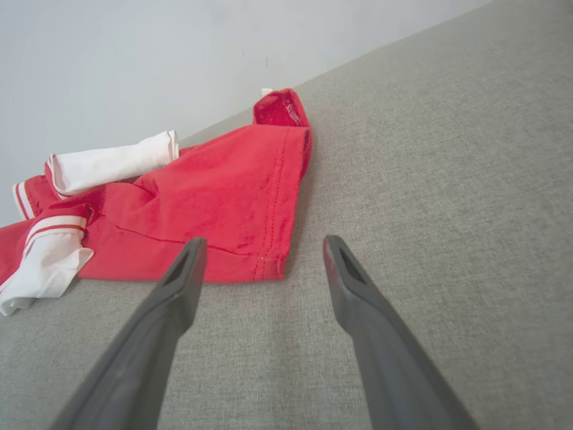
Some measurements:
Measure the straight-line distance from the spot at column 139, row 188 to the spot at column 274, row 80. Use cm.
42cm
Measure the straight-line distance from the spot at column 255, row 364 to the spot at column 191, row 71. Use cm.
59cm
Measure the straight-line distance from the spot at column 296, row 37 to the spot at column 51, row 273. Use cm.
52cm
